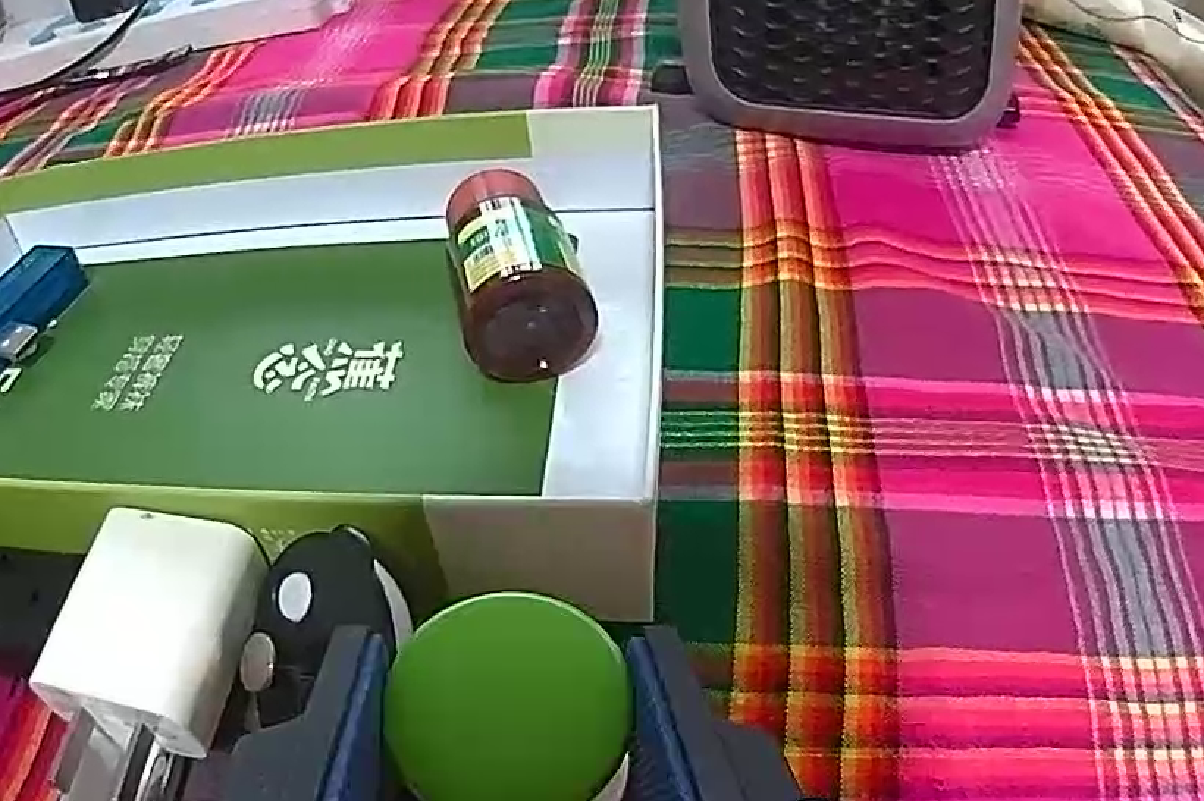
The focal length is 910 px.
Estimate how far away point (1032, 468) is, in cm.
17.5
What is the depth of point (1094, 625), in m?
0.146
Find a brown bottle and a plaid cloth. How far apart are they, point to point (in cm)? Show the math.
Brown bottle: pixel (530, 320), depth ≈ 20.2 cm
Plaid cloth: pixel (1069, 531), depth ≈ 16.2 cm
Difference across the image ≈ 12.2 cm
Depth difference = 20.2 - 16.2 = 4.0 cm
Distance = √(difference across the image² + depth difference²) = √(12.2² + 4.0²) = 12.8 cm
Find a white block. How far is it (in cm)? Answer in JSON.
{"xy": [154, 618], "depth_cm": 14.6}
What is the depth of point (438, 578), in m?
0.161
